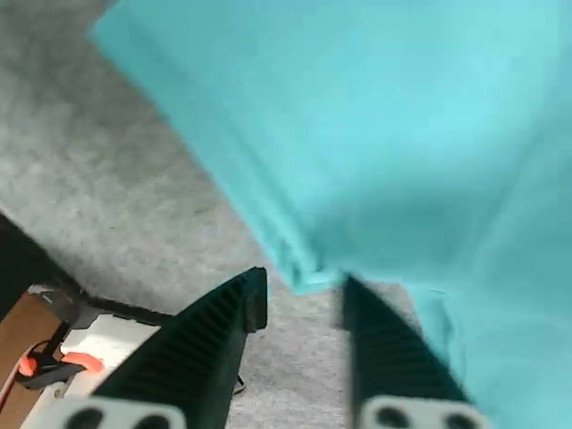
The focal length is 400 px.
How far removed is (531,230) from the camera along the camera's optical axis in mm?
139

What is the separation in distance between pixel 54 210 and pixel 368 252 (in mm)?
140

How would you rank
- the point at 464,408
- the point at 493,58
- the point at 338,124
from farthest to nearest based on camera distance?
the point at 338,124 → the point at 493,58 → the point at 464,408

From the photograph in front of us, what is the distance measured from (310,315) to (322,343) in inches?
1.05

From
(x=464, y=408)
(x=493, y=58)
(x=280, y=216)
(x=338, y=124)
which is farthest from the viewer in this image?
(x=280, y=216)

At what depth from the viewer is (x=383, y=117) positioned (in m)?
0.12

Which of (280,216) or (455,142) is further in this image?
(280,216)

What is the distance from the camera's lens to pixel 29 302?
0.24m

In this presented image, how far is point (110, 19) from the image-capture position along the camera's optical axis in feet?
0.38

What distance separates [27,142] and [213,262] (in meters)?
0.09

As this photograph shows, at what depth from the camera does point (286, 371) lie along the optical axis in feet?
0.82

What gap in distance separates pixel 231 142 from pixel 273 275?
7.2 centimetres

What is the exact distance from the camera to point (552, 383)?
0.663 feet

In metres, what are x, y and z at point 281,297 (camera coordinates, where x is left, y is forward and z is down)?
(0.006, 0.196, 0.040)

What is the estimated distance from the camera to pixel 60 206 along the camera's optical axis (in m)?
0.18

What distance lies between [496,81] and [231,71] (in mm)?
73

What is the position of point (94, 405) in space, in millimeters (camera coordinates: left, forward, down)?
(35, 71, 34)

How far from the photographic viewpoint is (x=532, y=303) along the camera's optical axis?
16.3cm

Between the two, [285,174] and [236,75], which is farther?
[285,174]

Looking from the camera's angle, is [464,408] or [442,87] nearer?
[464,408]

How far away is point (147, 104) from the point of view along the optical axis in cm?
13.2

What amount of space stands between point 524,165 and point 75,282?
22.1 centimetres

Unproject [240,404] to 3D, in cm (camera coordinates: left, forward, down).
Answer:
(4.0, 30.1, 14.1)
